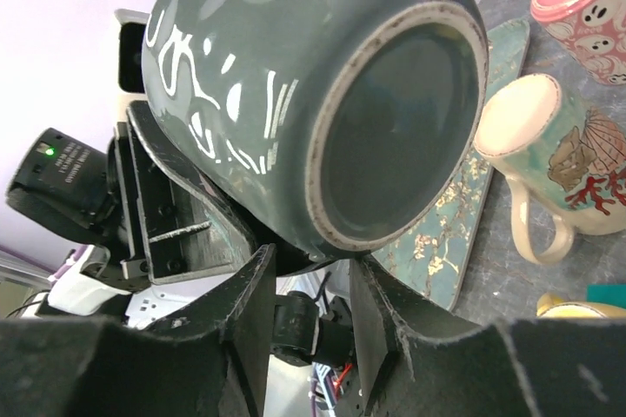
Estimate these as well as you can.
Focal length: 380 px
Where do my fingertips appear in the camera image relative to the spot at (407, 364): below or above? Above.
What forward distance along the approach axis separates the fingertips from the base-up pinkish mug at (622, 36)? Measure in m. 0.241 m.
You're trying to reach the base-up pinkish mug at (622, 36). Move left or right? Right.
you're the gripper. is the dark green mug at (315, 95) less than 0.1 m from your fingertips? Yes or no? Yes.
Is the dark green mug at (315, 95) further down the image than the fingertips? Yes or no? No.
